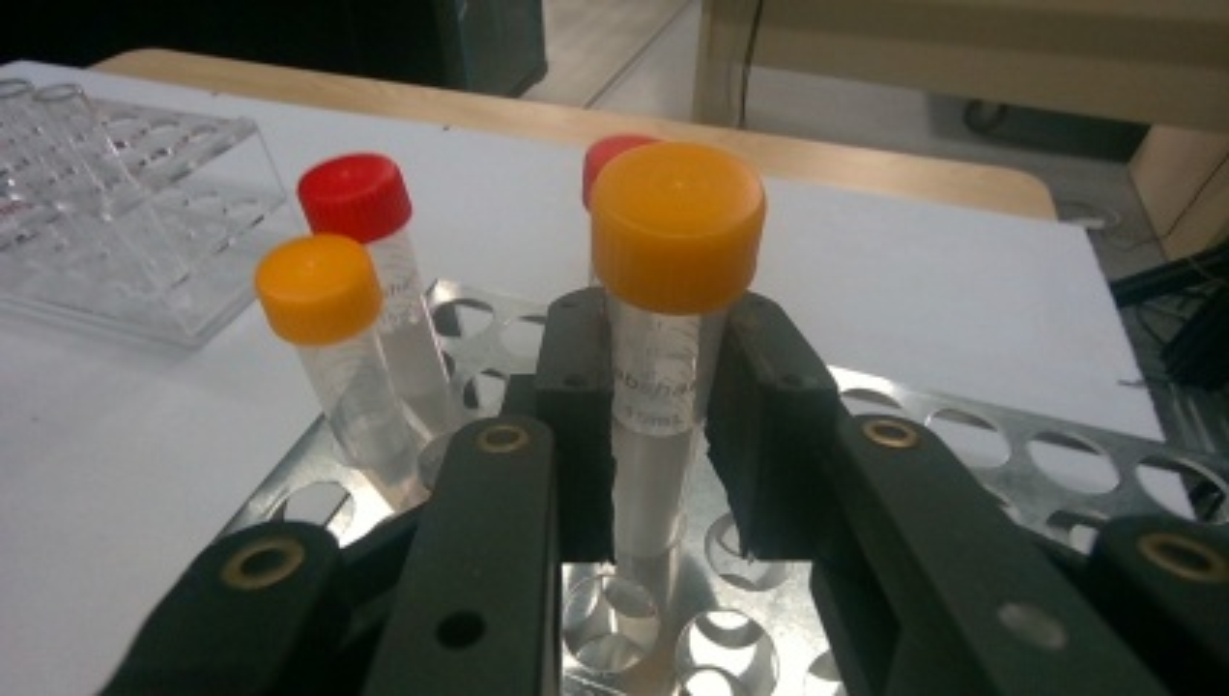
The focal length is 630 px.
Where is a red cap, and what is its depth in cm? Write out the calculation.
Location: (352, 189)
Edges: (307, 215), (403, 183)
Span in the image = sqrt((403 - 307)**2 + (215 - 183)**2) = 101 px
Actual span ~ 2.0 cm
Distance from the camera = focal length * actual span / span in the image = 630 * 2.0 / 101 = 12.5 cm
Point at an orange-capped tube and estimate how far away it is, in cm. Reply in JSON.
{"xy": [676, 207], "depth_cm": 7.0}
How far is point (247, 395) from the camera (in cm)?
26.1
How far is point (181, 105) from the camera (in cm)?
46.7
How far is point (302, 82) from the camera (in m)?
0.546
